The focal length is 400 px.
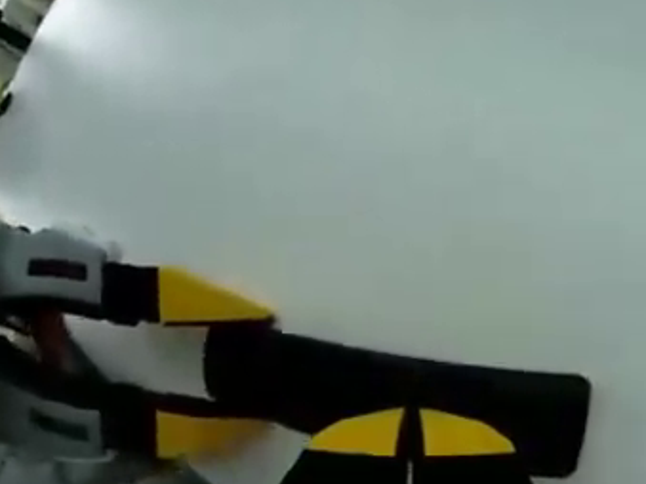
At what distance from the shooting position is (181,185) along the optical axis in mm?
211

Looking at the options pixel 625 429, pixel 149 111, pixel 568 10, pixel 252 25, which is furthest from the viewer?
pixel 149 111

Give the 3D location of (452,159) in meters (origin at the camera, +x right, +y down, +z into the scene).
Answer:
(0.048, -0.031, 0.144)

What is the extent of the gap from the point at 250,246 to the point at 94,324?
5.64 inches

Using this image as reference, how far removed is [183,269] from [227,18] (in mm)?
154

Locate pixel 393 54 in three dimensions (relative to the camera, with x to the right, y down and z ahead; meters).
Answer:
(0.029, -0.083, 0.163)

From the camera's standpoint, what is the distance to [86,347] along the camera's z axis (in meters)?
0.239

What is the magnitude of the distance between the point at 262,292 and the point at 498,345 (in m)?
0.100

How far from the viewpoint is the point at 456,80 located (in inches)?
5.79

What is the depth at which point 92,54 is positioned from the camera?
320mm

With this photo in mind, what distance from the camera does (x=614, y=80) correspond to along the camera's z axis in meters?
0.116

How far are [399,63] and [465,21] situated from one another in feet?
0.117

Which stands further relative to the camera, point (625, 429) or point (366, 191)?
point (366, 191)

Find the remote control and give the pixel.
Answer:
[423,401]

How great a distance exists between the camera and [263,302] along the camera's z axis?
0.174 metres

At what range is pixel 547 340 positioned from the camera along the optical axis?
4.67 inches

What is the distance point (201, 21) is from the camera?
23.6 cm

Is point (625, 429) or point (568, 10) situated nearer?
point (625, 429)
